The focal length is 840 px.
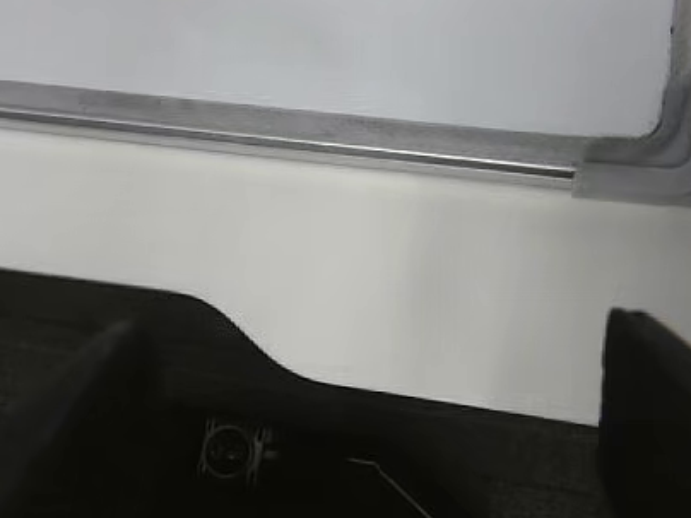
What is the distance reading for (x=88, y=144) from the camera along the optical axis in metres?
0.338

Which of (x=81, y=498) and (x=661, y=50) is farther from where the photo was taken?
(x=661, y=50)

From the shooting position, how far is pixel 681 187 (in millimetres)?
273

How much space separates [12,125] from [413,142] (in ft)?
0.540

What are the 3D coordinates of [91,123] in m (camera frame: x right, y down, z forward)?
(-0.100, -0.054, 0.334)

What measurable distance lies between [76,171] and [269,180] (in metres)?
0.079

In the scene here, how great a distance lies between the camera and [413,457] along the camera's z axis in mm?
1010

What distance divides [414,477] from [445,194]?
0.735 m

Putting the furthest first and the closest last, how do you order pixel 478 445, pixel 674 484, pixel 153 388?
pixel 478 445 → pixel 153 388 → pixel 674 484

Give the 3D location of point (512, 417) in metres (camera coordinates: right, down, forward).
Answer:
(0.058, 0.055, 0.295)

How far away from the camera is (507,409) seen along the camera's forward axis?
0.289 m

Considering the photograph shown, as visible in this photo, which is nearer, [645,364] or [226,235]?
[645,364]

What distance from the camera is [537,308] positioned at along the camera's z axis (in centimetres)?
29.2

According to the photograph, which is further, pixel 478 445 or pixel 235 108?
pixel 478 445

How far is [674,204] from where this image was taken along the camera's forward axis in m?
0.286

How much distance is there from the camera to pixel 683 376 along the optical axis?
96 mm

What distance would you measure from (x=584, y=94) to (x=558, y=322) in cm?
8.2

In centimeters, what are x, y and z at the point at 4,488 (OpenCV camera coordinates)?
(-3.1, 2.1, 8.1)

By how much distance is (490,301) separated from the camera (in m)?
0.296

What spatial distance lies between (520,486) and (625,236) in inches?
30.08

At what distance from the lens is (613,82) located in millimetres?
293

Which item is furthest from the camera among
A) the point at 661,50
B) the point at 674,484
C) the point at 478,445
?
the point at 478,445

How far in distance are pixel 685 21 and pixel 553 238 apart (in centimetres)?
9.0
